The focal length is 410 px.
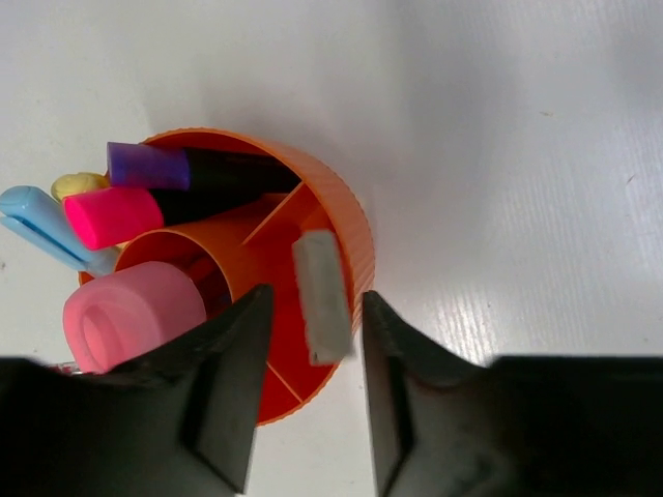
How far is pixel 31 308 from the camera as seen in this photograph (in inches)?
13.99

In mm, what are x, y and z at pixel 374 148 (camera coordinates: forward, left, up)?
(254, -27, 65)

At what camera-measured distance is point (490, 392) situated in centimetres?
3.8

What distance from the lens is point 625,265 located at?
22.9 cm

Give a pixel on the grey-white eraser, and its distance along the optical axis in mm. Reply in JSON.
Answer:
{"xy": [323, 269], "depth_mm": 153}

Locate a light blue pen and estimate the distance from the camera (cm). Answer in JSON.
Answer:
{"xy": [41, 223], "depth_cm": 16.5}

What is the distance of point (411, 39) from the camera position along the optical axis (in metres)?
0.237

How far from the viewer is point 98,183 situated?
0.594 ft

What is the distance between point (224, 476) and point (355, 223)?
14.2cm

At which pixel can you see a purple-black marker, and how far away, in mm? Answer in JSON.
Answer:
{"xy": [186, 168], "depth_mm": 188}

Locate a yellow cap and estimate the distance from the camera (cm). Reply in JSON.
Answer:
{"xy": [78, 184], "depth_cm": 17.5}

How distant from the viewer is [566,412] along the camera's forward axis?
0.104 ft

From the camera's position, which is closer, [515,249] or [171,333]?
[171,333]

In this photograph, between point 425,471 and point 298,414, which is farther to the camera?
point 298,414

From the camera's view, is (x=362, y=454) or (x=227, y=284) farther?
(x=362, y=454)

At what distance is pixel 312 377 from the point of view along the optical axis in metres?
0.194

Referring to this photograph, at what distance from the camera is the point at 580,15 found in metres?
0.214

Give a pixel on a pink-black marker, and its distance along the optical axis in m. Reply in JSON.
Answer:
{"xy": [124, 212], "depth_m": 0.169}

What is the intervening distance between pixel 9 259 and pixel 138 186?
262 millimetres

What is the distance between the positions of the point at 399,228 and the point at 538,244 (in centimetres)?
8.2

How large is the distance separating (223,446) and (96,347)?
76mm

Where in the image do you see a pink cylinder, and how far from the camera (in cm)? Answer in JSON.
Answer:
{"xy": [130, 311], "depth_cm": 13.7}

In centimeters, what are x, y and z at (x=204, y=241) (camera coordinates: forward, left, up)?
(16.4, 5.1, 0.4)
